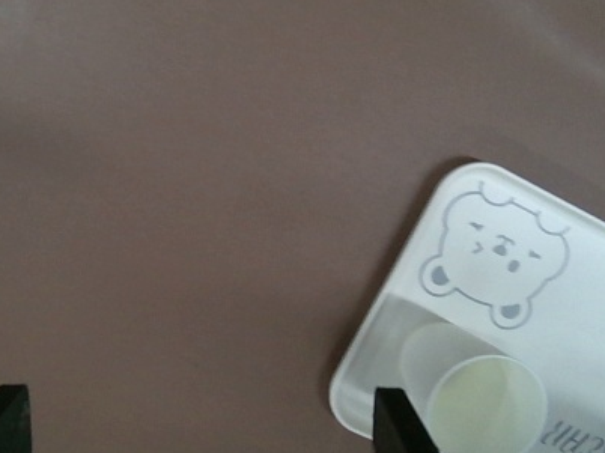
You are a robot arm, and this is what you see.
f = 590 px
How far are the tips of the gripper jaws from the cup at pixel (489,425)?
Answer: It measures 28.7 cm.
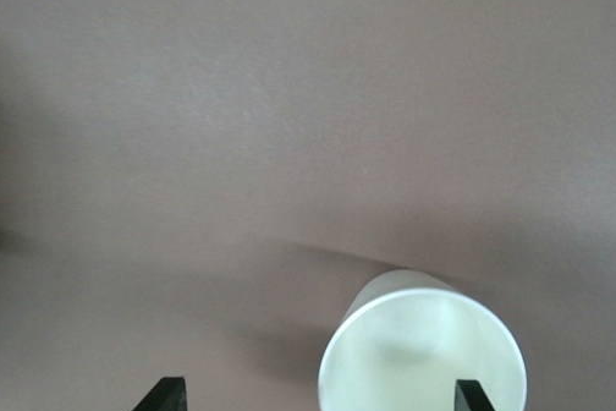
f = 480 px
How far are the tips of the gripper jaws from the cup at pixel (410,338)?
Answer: It measures 9.9 cm.
